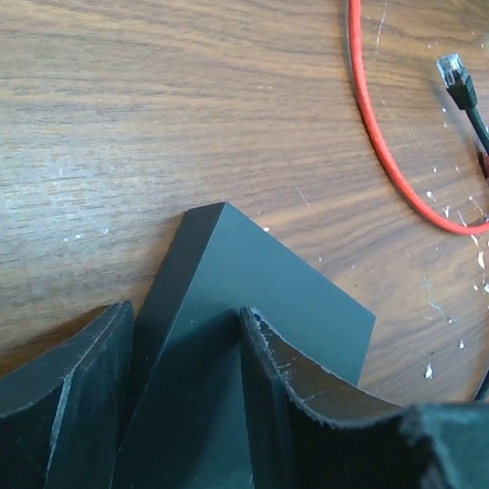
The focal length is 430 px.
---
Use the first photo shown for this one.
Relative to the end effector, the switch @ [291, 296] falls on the right.
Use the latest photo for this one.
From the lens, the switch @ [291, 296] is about 17 cm away.
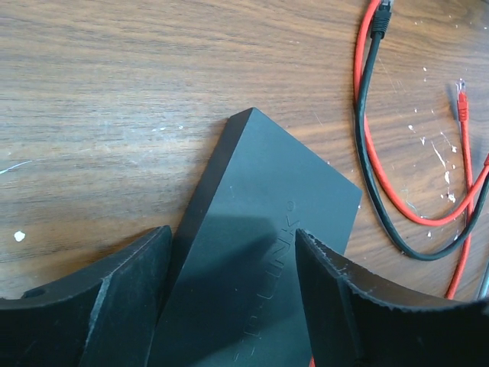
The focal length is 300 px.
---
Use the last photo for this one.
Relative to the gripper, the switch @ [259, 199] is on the right.
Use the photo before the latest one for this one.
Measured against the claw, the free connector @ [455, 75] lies right.
